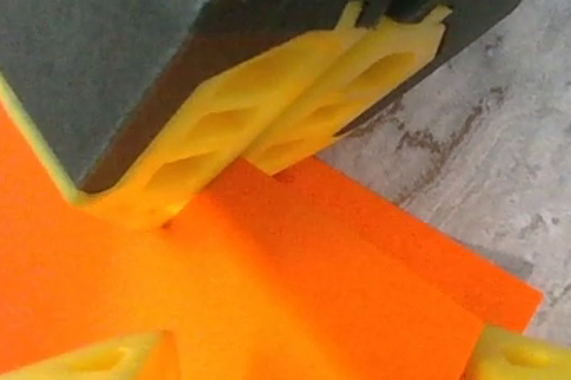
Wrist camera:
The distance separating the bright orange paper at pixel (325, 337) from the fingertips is 8 mm.
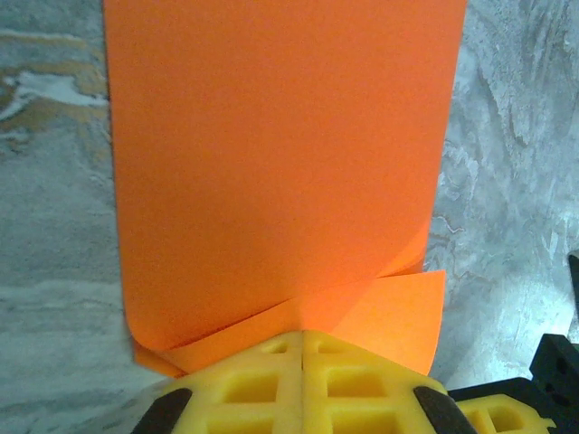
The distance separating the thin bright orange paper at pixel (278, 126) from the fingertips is 57 mm.
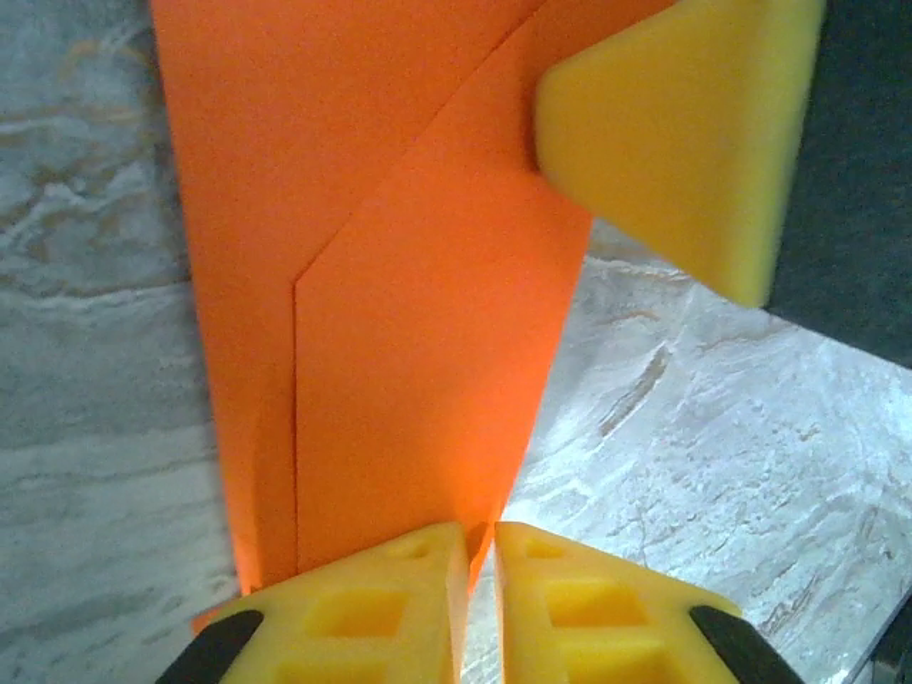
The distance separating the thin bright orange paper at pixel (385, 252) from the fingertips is 52 mm.
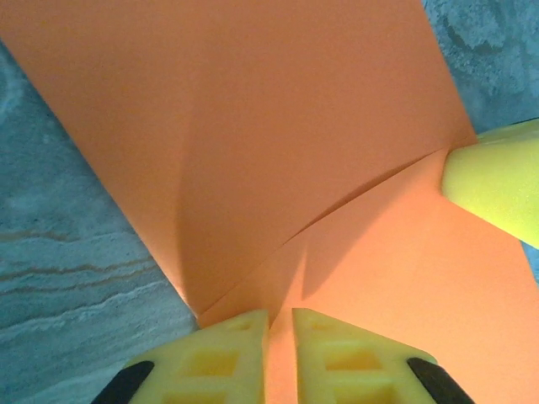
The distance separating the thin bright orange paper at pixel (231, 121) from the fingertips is 57 mm.
